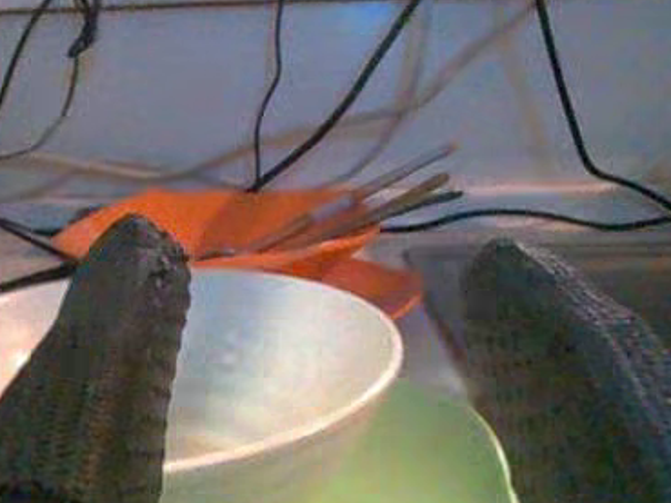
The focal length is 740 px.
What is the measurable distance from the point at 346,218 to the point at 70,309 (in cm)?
39.2

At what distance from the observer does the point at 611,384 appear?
0.07 metres

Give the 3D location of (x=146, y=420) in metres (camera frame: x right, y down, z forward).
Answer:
(-0.020, 0.018, 0.076)

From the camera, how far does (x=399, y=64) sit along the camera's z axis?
23.18 inches

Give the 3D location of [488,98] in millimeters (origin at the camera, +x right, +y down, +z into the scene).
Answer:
(122, -123, 603)

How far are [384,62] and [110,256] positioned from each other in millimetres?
524

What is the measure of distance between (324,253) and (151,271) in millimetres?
291

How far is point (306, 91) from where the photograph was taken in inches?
23.30

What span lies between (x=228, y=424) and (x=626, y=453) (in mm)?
214

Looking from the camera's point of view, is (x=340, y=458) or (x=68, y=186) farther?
(x=68, y=186)

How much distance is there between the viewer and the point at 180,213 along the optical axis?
1.649 feet

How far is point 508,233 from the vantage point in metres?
0.61

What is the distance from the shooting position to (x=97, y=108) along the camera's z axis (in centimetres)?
59.4

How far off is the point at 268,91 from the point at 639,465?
0.55 m

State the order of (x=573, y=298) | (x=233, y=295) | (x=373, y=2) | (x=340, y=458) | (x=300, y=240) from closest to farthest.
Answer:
(x=573, y=298) < (x=340, y=458) < (x=233, y=295) < (x=300, y=240) < (x=373, y=2)

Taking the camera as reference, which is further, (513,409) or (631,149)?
(631,149)

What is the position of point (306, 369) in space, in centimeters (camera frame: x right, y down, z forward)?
(-1.1, 4.1, 25.8)

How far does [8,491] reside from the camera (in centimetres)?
5.9

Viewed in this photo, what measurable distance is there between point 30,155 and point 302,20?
0.26 metres

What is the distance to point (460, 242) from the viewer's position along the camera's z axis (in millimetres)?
596

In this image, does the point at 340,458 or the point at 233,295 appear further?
the point at 233,295

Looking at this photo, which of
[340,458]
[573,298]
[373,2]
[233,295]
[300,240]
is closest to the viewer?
[573,298]

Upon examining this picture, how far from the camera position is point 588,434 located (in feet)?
0.24
